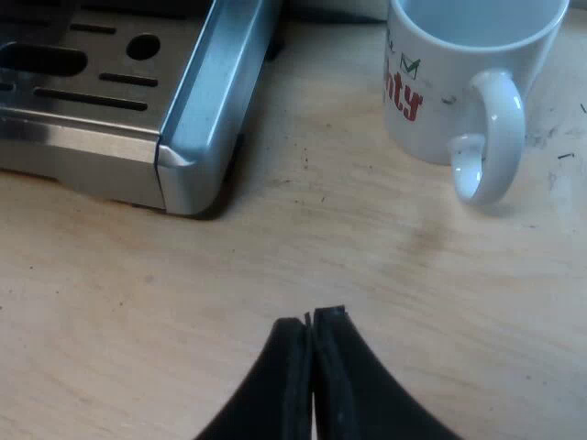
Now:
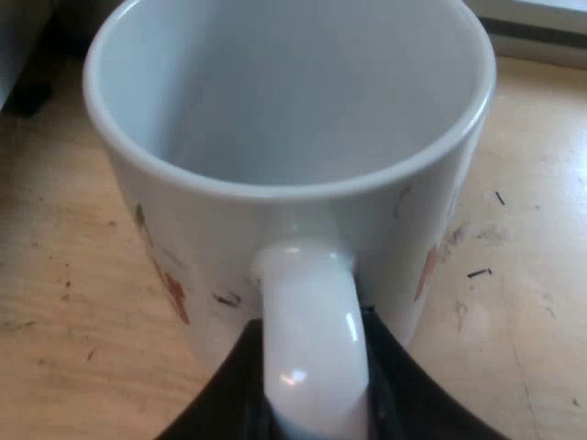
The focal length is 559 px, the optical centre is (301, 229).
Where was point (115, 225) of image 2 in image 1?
[330, 126]
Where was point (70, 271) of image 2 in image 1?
[307, 153]
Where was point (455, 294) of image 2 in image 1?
[548, 169]
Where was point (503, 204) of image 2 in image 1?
[585, 112]
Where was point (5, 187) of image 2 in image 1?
[263, 104]
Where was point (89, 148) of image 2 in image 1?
[310, 80]
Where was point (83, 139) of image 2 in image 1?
[306, 74]
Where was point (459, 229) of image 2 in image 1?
[554, 128]
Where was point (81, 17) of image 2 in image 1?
out of view
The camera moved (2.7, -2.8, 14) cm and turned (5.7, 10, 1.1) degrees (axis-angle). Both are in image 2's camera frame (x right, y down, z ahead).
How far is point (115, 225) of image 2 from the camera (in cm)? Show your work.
In image 1: (330, 126)
Lens distortion: small
Corrected for the turn = (330, 126) rotated by (-5.7, -10, -1.1) degrees = (231, 183)
Disparity in x = 231 - 115 = 116 px
Pixels from centre = 231 - 301 = -70 px
Depth = (focal length · move right - pixels from centre · move ahead) / disparity = (559 · 2.7 - (-70) · 14) / 116 = (1509.3 - (-980)) / 116 = 2489.3 / 116 = 21.5 cm
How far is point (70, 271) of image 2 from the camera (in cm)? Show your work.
In image 1: (307, 153)
Lens distortion: small
Corrected for the turn = (307, 153) rotated by (-5.7, -10, -1.1) degrees = (208, 209)
Disparity in x = 208 - 70 = 138 px
Pixels from centre = 208 - 301 = -93 px
Depth = (focal length · move right - pixels from centre · move ahead) / disparity = (559 · 2.7 - (-93) · 14) / 138 = (1509.3 - (-1302)) / 138 = 2811.3 / 138 = 20.4 cm
